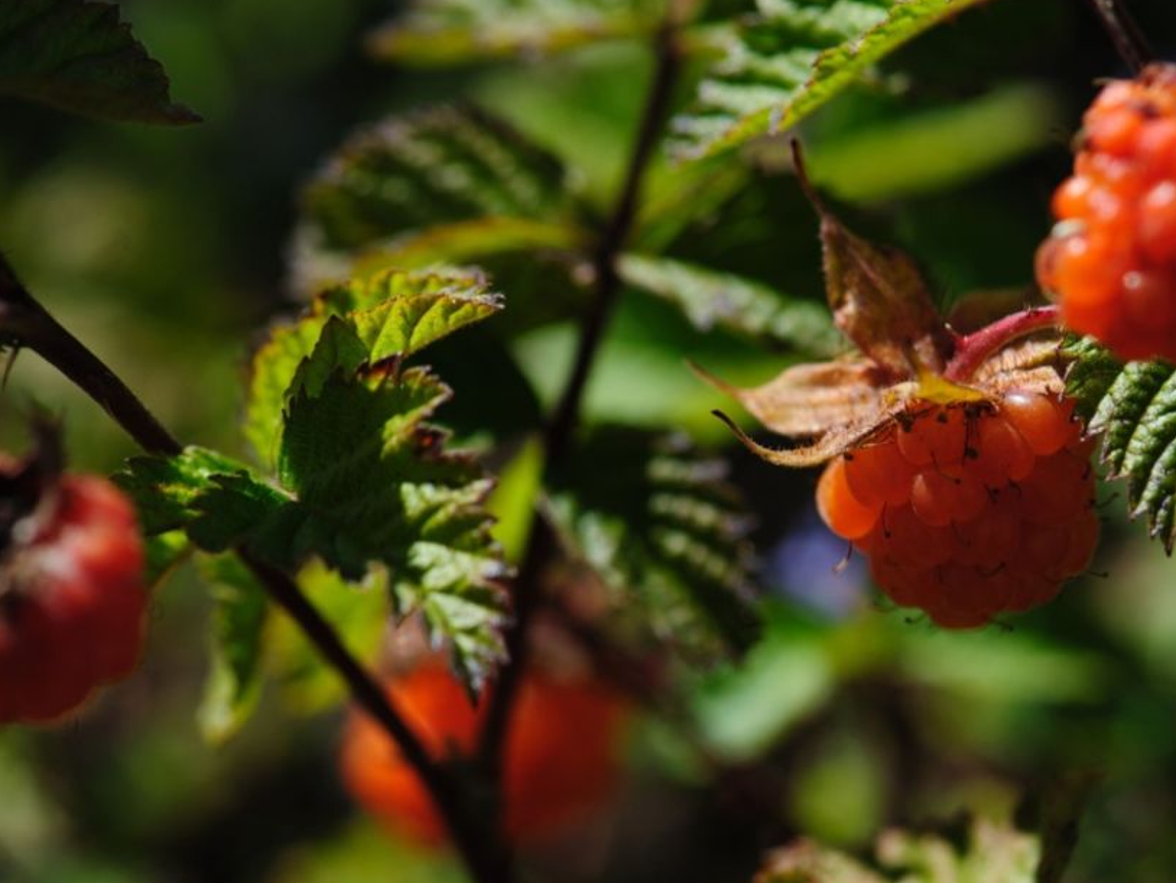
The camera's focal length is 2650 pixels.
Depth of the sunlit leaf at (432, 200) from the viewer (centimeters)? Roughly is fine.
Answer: 21 centimeters
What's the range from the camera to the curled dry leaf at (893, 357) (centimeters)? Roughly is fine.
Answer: 16 centimeters
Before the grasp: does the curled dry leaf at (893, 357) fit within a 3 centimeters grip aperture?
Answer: Yes
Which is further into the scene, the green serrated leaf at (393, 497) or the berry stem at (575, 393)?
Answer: The berry stem
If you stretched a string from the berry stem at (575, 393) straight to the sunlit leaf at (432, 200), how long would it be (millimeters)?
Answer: 24 millimeters
